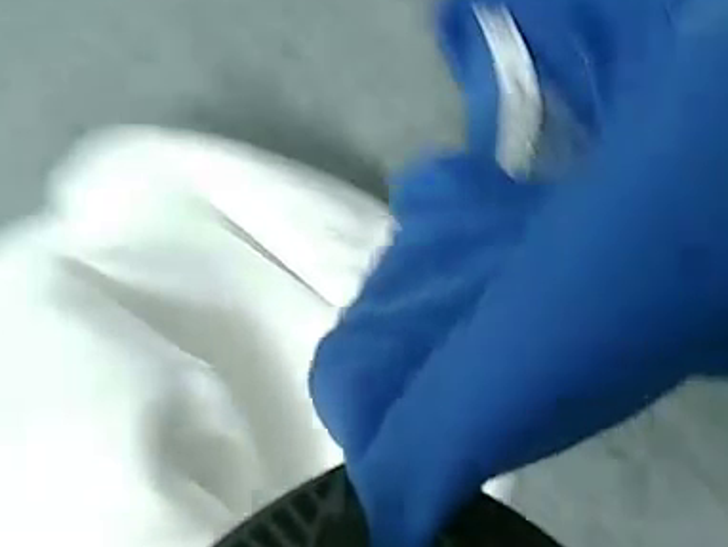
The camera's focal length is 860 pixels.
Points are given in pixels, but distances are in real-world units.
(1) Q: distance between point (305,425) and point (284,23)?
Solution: 5.9 inches
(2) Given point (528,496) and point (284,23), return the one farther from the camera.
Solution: point (284,23)
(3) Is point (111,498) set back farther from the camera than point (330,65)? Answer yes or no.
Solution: no
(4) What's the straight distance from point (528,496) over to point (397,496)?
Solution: 6.6 inches
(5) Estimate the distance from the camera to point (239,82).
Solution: 13.2 inches
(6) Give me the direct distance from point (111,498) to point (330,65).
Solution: 6.9 inches
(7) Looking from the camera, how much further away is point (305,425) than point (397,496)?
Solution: 6.6 inches
